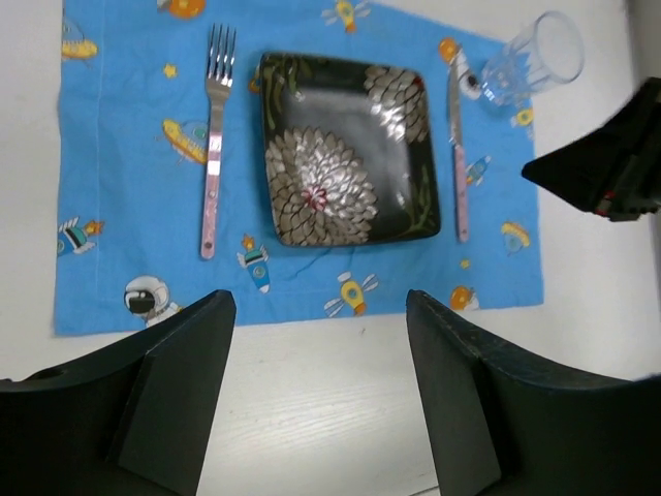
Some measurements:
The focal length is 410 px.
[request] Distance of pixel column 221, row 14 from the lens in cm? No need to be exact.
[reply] 39 cm
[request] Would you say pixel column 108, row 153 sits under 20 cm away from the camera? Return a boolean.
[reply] false
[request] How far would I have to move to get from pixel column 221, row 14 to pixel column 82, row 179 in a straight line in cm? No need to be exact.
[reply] 20 cm
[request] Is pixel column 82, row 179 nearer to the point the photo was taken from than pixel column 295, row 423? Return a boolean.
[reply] true
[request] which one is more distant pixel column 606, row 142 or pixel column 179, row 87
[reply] pixel column 179, row 87
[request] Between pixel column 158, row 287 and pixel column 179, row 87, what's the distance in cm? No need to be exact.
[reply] 18 cm
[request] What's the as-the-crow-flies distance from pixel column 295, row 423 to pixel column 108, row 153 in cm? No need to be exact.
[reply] 29 cm
